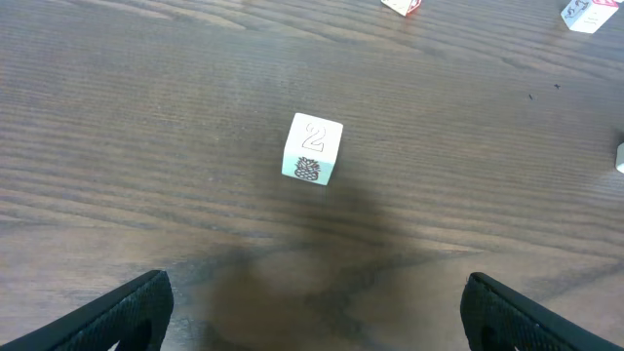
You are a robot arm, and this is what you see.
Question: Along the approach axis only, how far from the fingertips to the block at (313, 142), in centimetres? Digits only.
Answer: 10.1

